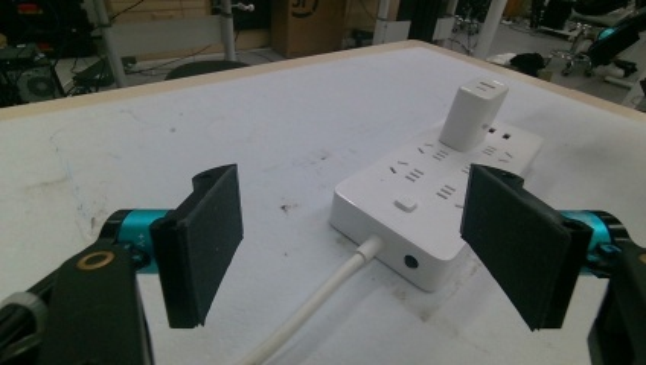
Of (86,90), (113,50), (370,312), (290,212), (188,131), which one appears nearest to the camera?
(370,312)

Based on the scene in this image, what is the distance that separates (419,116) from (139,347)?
1.279 feet

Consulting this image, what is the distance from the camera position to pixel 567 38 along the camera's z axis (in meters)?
3.155

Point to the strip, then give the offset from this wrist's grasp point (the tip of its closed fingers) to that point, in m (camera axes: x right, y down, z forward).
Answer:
(427, 228), offset (0.053, 0.020, 0.085)

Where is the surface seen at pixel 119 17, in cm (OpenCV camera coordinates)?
(-113.3, -92.0, 182.4)

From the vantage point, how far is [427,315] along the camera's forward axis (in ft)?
0.610

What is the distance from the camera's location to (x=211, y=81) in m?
0.424

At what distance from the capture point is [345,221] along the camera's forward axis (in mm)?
222

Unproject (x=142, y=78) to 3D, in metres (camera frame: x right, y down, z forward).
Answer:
(-1.047, -0.605, 1.904)

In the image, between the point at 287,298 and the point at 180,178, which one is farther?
the point at 180,178

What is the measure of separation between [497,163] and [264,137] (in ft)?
0.684

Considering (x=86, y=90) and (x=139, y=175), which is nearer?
(x=139, y=175)

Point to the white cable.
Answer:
(314, 300)

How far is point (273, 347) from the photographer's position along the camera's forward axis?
157 millimetres

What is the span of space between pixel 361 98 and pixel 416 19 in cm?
119.7

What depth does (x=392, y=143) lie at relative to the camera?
33.6 centimetres

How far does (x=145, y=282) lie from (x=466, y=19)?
3.299m

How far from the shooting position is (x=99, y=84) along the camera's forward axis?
1.774m

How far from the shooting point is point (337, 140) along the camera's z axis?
1.089ft

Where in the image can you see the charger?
[474, 114]
